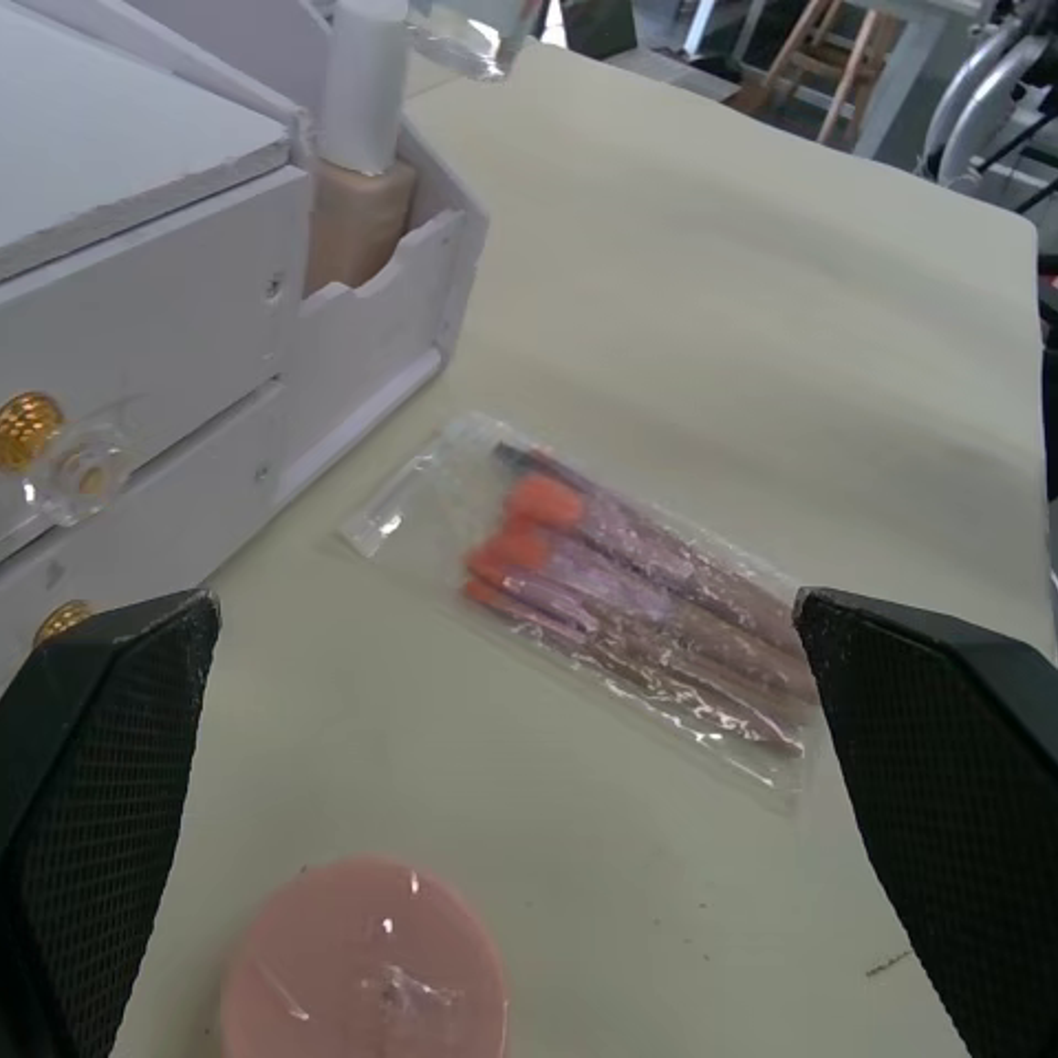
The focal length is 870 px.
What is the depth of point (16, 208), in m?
0.131
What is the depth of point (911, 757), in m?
0.078
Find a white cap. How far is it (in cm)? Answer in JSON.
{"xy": [360, 115], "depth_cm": 24.7}
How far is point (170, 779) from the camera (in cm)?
8.3
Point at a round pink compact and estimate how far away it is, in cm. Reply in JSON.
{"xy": [366, 959], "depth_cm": 16.8}
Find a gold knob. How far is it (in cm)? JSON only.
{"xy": [27, 419], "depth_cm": 13.7}
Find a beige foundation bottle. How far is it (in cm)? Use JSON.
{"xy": [366, 188], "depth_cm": 26.1}
